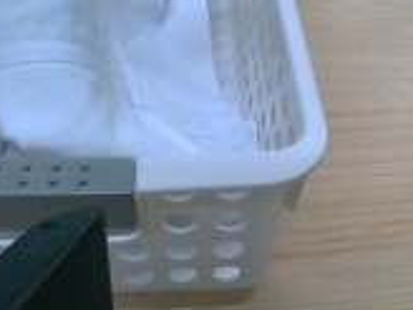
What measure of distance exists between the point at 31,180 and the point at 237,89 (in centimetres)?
14.4

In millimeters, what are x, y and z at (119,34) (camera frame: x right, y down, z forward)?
(-36, -51, 242)

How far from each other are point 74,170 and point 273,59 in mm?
87

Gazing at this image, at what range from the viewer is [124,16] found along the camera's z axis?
0.792ft

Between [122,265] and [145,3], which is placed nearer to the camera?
[122,265]

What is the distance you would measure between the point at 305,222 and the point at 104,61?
9.7 cm

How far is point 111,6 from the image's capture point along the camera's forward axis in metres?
0.23

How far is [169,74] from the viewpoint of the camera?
242 mm

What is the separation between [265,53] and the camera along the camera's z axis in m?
0.20

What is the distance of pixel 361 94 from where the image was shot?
0.27 meters

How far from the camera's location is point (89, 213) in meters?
0.10

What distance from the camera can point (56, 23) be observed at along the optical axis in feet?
0.50

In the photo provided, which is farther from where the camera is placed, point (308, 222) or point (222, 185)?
point (308, 222)

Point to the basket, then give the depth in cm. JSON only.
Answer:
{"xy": [283, 170], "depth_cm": 12.7}

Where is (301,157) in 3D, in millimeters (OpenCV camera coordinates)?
(23, 1, 130)

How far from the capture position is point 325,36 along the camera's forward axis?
30.1 cm

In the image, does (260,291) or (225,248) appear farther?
(260,291)
